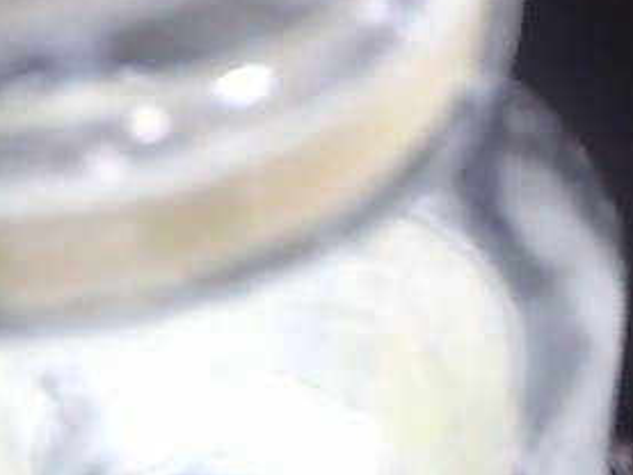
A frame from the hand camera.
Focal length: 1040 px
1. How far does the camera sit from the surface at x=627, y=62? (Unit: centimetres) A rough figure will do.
24 centimetres
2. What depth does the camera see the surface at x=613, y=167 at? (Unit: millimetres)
270 millimetres
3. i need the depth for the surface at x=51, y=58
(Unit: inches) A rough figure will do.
13 inches
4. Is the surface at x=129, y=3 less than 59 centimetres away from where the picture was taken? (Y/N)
Y
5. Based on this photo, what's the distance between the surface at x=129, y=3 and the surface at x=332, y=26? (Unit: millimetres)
67 millimetres
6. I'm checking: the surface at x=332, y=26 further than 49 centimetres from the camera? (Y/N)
N
